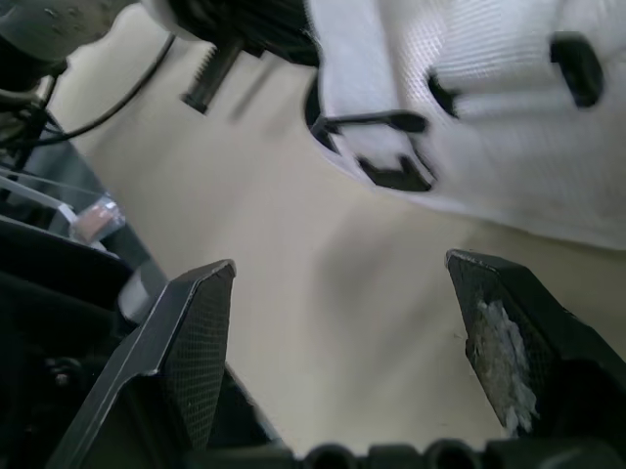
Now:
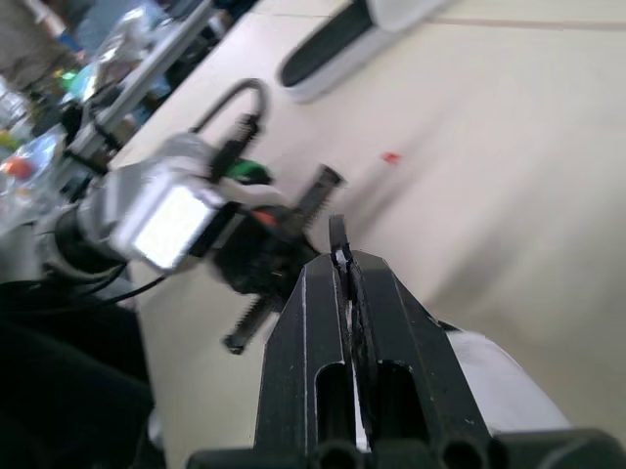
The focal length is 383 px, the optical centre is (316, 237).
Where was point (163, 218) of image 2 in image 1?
out of view
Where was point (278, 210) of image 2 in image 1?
out of view
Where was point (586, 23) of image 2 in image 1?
out of view
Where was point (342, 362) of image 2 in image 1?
on the gripper
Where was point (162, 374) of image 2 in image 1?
[134, 200]
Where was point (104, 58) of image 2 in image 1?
out of view
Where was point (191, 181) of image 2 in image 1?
out of view
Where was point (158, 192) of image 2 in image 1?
out of view
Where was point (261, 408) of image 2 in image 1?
on the gripper
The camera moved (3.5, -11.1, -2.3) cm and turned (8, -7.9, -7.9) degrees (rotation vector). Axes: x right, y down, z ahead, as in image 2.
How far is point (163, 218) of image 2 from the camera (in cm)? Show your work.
Match in image 1: out of view, so can't triangulate
Depth ≈ 15.2 cm
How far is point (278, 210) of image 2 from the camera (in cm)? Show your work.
Match in image 1: out of view, so can't triangulate
Depth ≈ 20.6 cm
